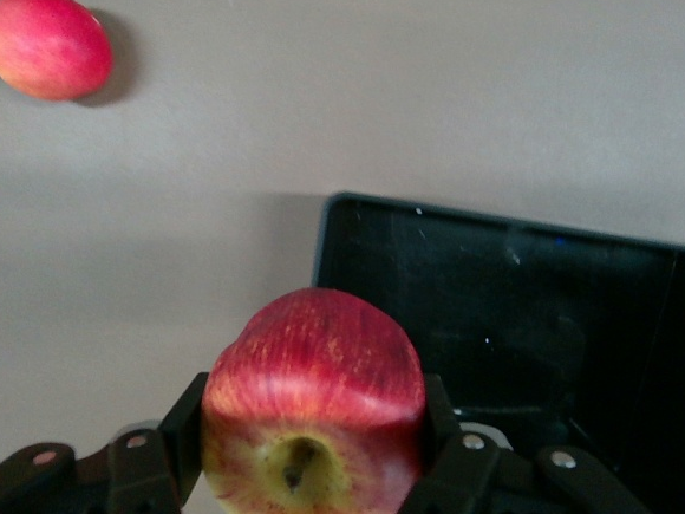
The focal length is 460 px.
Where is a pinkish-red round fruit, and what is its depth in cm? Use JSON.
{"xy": [44, 41], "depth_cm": 30.3}
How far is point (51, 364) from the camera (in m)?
0.412
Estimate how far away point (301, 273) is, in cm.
40.0
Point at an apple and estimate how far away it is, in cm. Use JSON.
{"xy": [314, 401], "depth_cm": 11.6}
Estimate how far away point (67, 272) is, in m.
0.399
